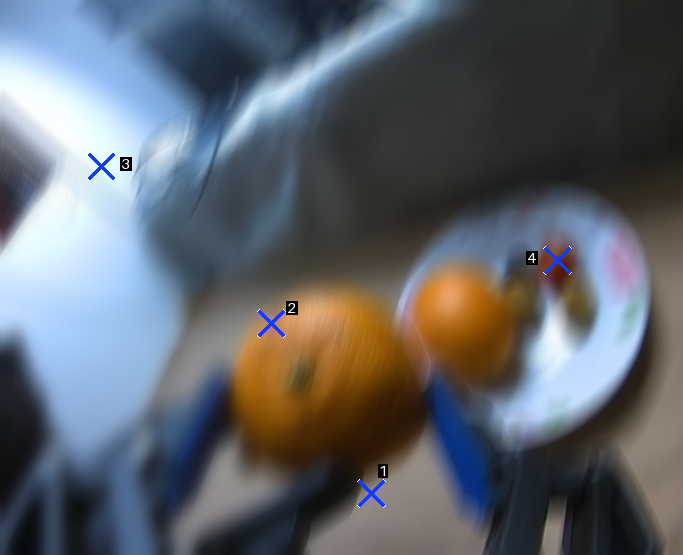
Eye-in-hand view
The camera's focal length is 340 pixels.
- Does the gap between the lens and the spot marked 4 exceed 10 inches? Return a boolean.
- False
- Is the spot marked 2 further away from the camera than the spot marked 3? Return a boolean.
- False
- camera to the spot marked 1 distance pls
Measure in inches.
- Maybe 8.0 inches.
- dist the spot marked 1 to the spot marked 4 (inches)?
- 7.9 inches or so.
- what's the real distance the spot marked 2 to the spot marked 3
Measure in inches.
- I'd say 23.4 inches.
